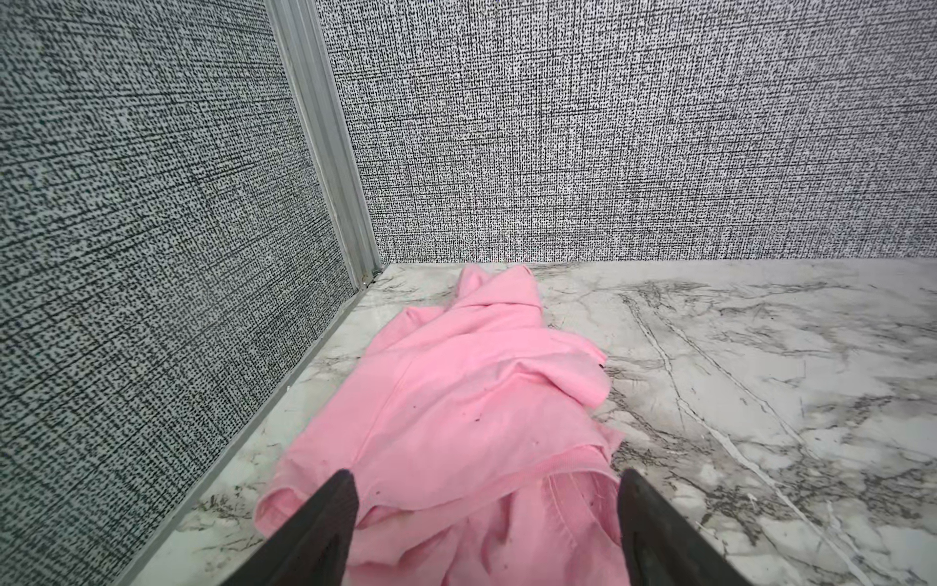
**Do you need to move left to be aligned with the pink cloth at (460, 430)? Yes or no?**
yes

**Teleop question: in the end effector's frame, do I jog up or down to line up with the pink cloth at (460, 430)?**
down

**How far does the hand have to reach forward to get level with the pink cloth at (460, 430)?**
about 3.8 inches

